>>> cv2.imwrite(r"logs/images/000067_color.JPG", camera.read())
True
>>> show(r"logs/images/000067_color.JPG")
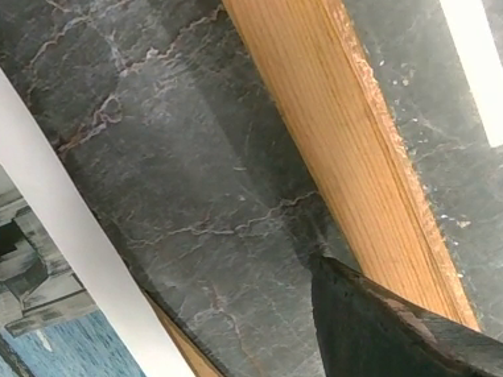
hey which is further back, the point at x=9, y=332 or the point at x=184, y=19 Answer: the point at x=9, y=332
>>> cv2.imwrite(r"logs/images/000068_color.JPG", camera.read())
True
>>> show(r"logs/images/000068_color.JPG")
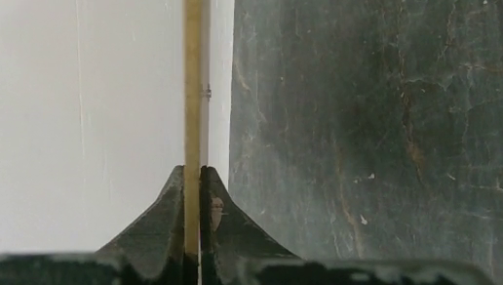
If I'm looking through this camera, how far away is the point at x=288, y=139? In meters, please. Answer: 0.544 m
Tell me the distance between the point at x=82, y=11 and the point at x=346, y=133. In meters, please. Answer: 0.410 m
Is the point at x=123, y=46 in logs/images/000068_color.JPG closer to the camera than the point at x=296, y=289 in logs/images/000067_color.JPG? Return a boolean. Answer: false
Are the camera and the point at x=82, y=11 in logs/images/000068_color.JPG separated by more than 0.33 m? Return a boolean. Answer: true
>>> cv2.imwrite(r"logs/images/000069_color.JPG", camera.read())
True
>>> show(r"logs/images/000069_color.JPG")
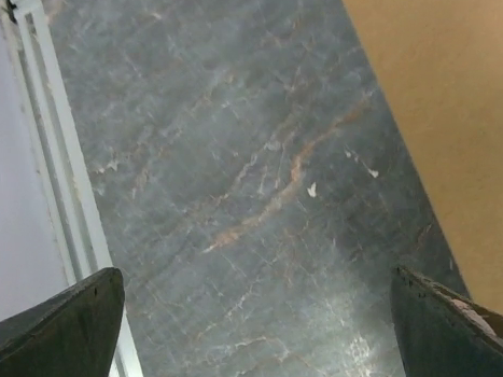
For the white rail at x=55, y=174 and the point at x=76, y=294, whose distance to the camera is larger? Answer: the white rail at x=55, y=174
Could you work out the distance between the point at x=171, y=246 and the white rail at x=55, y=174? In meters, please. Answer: 0.143 m
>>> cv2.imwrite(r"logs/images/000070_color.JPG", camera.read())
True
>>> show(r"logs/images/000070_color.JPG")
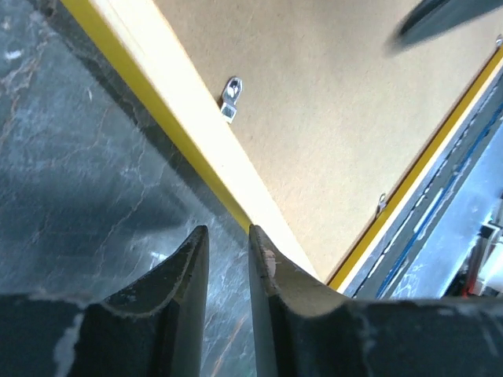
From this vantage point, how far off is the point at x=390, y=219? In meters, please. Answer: 0.297 m
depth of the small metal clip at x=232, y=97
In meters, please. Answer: 0.135 m
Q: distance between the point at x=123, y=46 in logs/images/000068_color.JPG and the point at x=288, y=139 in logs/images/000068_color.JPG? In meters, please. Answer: 0.291 m
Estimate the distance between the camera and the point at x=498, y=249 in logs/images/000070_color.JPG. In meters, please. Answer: 1.022 m
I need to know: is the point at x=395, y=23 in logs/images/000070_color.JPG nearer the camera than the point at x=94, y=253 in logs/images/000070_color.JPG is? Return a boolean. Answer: false
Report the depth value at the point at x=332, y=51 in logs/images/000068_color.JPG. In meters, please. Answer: 0.453 m
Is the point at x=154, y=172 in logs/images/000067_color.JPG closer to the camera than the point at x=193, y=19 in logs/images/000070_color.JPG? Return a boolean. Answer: false
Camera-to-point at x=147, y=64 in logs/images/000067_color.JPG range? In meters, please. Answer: 0.126 m
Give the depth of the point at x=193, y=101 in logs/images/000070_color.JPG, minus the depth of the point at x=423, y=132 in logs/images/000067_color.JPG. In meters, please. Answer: -0.029 m
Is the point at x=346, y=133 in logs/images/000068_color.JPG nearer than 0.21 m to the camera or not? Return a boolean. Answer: false
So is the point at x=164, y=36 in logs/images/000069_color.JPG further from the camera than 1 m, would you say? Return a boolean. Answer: false
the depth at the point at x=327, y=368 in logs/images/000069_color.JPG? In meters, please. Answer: 0.337 m
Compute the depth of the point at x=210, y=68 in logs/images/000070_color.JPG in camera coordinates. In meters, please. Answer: 0.123 m
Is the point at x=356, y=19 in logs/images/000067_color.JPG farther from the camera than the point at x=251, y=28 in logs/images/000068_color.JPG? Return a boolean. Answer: false
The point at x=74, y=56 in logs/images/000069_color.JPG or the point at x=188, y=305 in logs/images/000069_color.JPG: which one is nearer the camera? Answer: the point at x=188, y=305 in logs/images/000069_color.JPG
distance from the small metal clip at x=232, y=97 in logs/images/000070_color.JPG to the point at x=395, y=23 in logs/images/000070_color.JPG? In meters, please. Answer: 0.127 m
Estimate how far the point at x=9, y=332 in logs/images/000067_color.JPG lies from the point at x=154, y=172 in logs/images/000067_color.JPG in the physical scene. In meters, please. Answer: 0.067 m
